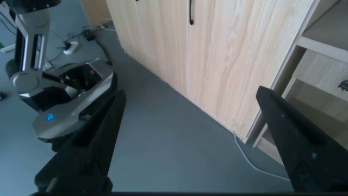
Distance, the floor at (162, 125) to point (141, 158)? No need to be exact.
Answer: The real-world distance between the floor at (162, 125) and point (141, 158) is approximately 234 mm.
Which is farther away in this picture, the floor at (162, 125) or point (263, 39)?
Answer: Of the floor at (162, 125) and point (263, 39), the one with the larger depth is the floor at (162, 125).
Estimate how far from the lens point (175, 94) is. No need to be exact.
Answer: Seen from the camera, point (175, 94) lies at a depth of 1261 mm.
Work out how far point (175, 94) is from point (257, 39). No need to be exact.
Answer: Measured in 3D, the distance from point (175, 94) to point (257, 39) is 723 mm.
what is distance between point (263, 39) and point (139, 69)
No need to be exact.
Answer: Straight-line distance, point (263, 39) to point (139, 69): 1017 mm.
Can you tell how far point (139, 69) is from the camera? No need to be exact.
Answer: Point (139, 69) appears at a camera distance of 1430 mm.
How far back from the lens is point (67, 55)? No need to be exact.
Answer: Point (67, 55) lies at roughly 1561 mm from the camera.
